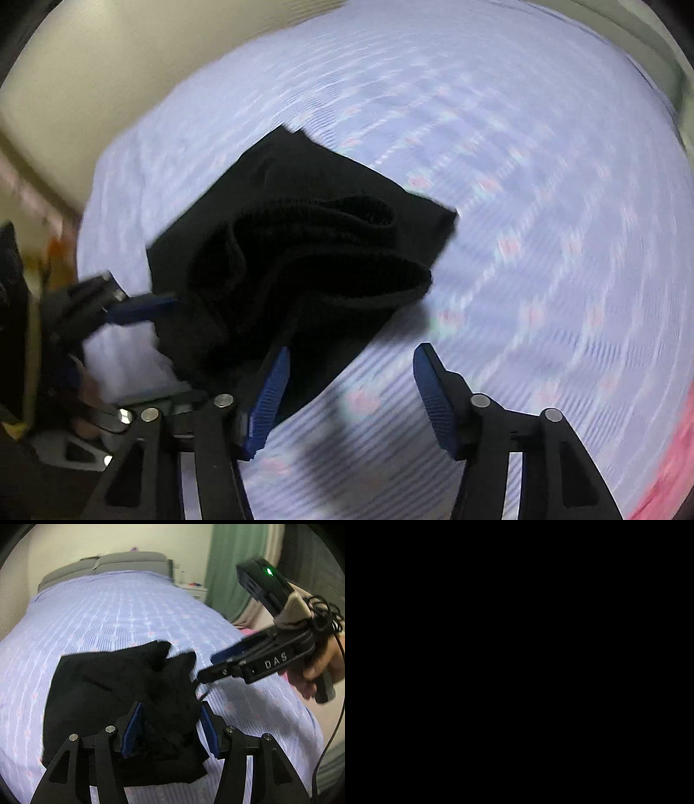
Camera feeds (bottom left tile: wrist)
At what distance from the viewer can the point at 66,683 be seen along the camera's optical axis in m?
0.177

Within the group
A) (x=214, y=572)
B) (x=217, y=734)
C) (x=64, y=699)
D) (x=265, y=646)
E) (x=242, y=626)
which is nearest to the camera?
(x=217, y=734)

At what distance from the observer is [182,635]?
0.394 metres

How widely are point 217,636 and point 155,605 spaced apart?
1.141 ft

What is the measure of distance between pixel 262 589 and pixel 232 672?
8.8cm

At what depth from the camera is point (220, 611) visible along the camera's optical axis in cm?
141.8

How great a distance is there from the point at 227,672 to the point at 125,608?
21.74 inches

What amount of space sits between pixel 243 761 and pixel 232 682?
24.5 cm

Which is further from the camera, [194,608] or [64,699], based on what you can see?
[194,608]

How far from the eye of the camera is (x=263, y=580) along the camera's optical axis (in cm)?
7.7

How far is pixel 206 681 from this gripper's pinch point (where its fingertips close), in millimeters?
54

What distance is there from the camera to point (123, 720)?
0.266 feet

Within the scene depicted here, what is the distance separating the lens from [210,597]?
1.548 meters

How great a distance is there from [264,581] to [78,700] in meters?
0.272

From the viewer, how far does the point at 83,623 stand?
1.319 feet

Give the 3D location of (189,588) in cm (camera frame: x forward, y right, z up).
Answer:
(158.0, 25.6, 115.8)

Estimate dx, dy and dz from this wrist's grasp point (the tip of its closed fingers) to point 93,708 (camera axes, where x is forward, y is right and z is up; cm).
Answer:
(2.8, -11.0, -1.8)

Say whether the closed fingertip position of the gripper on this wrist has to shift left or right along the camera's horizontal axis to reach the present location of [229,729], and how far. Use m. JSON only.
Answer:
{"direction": "right", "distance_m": 0.037}

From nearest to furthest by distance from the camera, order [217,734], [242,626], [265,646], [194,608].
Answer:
1. [217,734]
2. [265,646]
3. [194,608]
4. [242,626]

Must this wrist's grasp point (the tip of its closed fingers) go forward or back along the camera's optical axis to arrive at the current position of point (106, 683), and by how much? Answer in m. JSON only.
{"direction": "forward", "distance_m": 0.058}

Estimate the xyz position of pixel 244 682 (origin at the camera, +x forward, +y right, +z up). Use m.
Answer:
(0.276, 0.170, -0.025)

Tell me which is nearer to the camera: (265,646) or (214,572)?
(265,646)

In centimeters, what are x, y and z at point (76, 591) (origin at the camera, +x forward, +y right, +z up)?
(76.2, -80.7, 68.4)

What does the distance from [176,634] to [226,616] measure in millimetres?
1227

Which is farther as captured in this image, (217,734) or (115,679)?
(115,679)

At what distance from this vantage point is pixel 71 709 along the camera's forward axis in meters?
0.148

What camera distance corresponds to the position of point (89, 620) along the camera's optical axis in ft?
1.379
